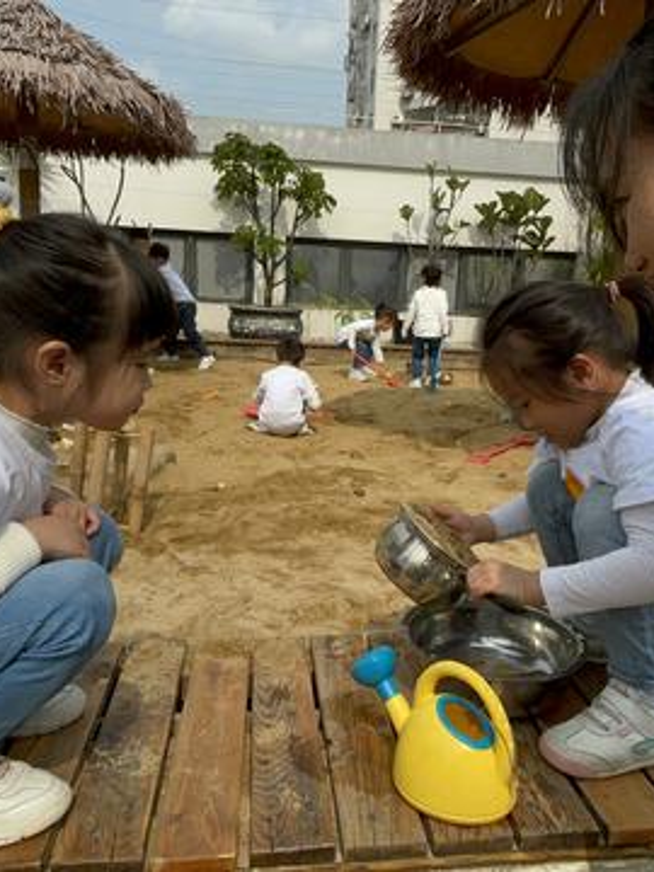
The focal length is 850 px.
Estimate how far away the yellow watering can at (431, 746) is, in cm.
152.0
